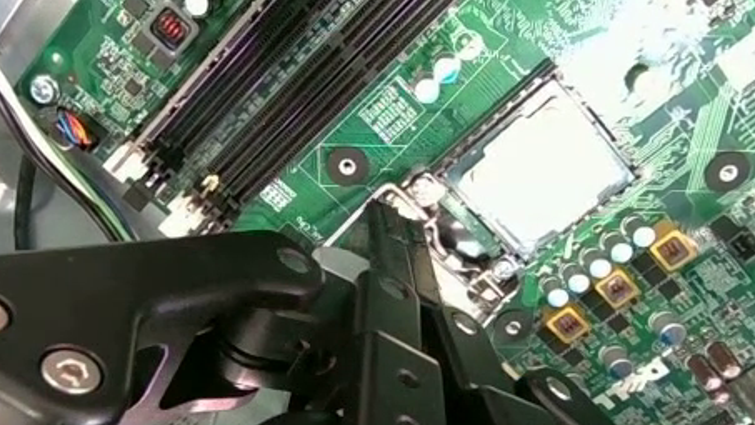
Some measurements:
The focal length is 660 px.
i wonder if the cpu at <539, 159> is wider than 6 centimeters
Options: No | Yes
No
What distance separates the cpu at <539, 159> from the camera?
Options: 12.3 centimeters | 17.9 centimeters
17.9 centimeters
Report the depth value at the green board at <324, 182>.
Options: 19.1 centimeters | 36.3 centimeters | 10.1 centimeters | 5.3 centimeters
19.1 centimeters
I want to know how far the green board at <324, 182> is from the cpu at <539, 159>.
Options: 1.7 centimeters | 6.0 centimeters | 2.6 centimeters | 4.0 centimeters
6.0 centimeters
